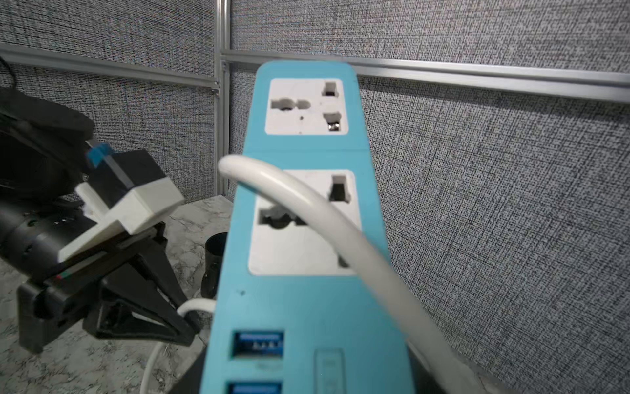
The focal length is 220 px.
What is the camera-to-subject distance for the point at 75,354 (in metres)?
0.353

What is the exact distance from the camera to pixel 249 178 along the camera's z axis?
0.070 m

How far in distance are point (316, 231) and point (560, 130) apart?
461 millimetres

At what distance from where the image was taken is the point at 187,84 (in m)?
0.718

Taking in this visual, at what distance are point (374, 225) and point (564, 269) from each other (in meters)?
0.490

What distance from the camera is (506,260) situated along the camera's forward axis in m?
0.400

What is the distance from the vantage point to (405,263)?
0.531 metres

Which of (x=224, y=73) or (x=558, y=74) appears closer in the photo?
(x=558, y=74)

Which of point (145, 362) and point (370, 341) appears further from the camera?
point (145, 362)

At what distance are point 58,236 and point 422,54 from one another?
0.557 meters

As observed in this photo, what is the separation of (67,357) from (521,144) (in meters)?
0.793

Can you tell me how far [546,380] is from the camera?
387 millimetres

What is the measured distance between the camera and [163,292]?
193mm

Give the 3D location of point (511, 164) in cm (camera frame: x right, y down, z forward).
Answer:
(34.2, -4.3, 36.9)

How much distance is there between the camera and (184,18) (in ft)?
2.177

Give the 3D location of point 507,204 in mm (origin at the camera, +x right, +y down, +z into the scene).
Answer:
(350, 21, 383)

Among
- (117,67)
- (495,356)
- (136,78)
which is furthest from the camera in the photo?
(136,78)

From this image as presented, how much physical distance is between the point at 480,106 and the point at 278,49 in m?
0.527

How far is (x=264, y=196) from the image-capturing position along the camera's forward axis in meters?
0.073

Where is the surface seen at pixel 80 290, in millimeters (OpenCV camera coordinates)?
(-158, 64, 153)

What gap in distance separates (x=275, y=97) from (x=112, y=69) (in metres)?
0.729

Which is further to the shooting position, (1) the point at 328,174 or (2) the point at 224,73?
(2) the point at 224,73

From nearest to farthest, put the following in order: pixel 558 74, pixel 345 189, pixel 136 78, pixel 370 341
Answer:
pixel 370 341 → pixel 345 189 → pixel 558 74 → pixel 136 78
